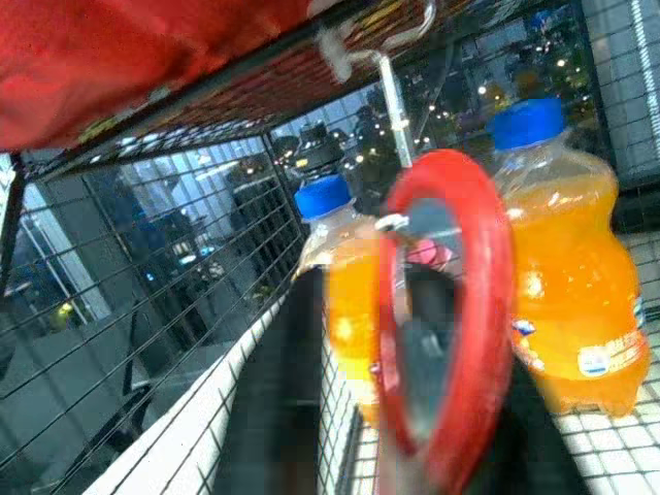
Q1. From where this photo was taken, how far away is the surface at x=239, y=387? Reply in plain English.
A1. 2.6 inches.

Q2. Estimate the distance from the camera to the surface at x=512, y=168. Reply in plain English.
A2. The depth is 7.2 inches.

Q3. Would you say the surface at x=619, y=309 is behind the surface at x=576, y=461, depth-wise, from the camera's view?
A3. Yep.

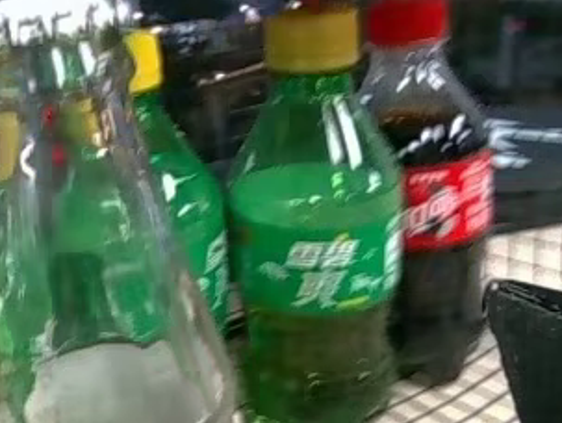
Q4. From where this photo was taken, how far away is the surface at x=473, y=268? Reply in plain English.
A4. 12.8 inches.

Q5. Estimate the distance from the camera to the surface at x=62, y=275. Reply in plain English.
A5. The depth is 5.0 inches.

Q6. Would you say the surface at x=362, y=134 is behind the surface at x=427, y=249, depth-wise, from the camera's view?
A6. Nope.

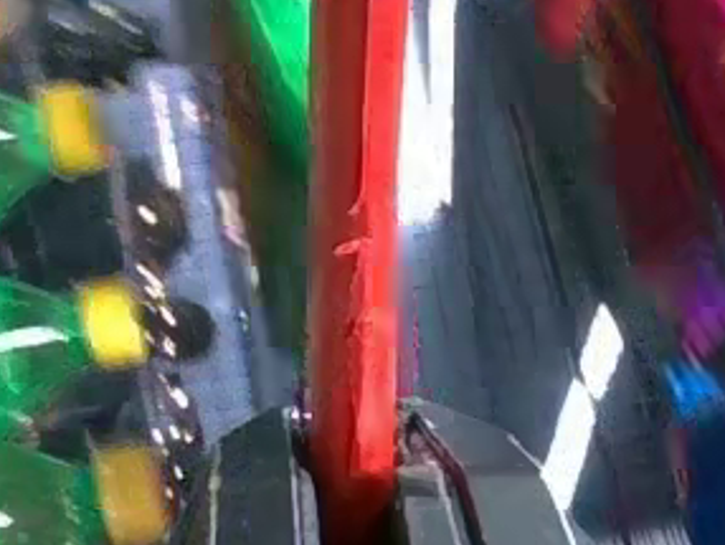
Q7. From where this photo was taken, how far away is the surface at x=160, y=493? Reply in plain English.
A7. 11.1 inches.

Q8. Estimate the distance from the camera to the surface at x=21, y=523. Reply in plain English.
A8. The depth is 10.7 inches.

Q9. Would you say the surface at x=346, y=282 is behind the surface at x=11, y=133, depth-wise, from the camera's view?
A9. Nope.

